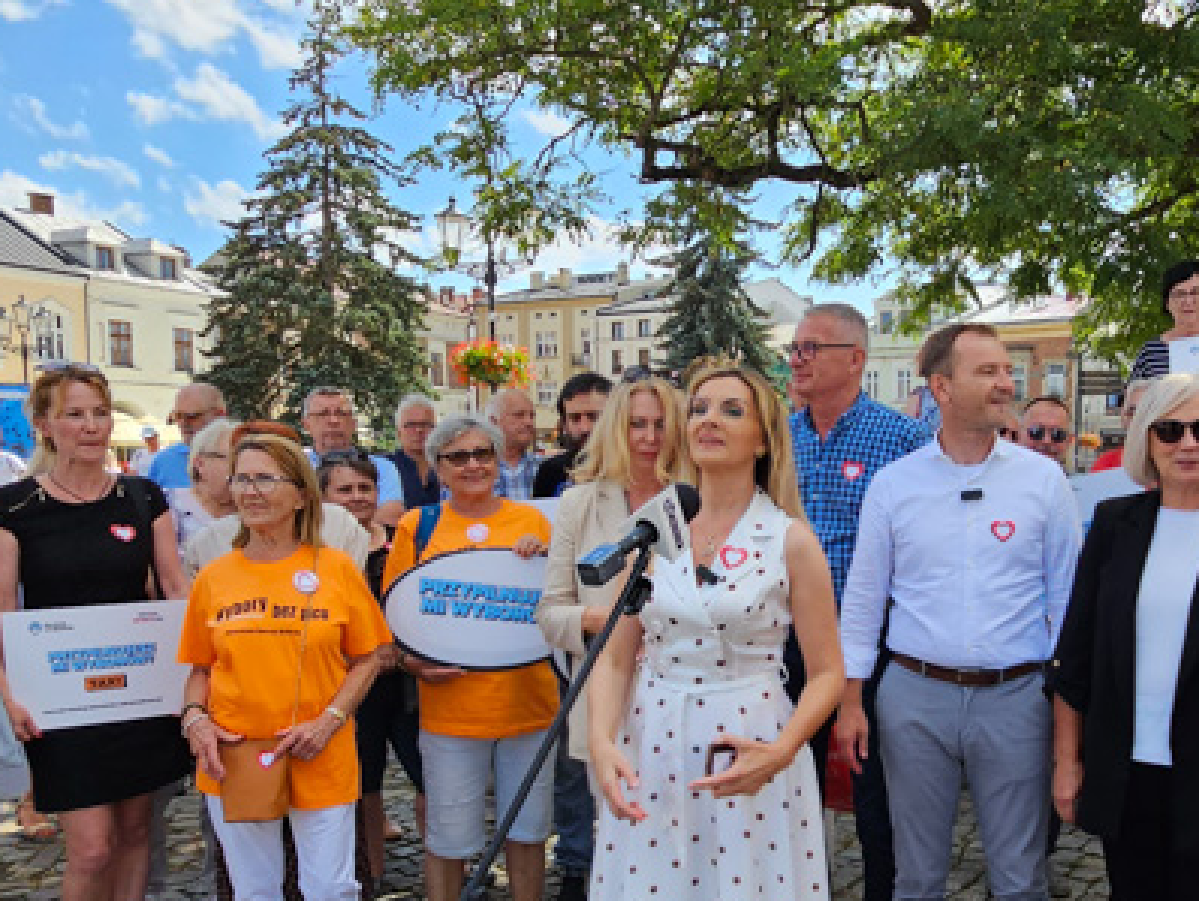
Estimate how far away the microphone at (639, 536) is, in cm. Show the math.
Opposite edges: (582, 583), (697, 488)
Actual size across the line of sight ≈ 35.5 cm
Apparent size = √((697 - 582)² + (583 - 488)²) = 149 px
Focal length ≈ 1200 px
Depth = focal length × actual size / apparent size = 1200 × 35.5 / 149 = 285.9 cm
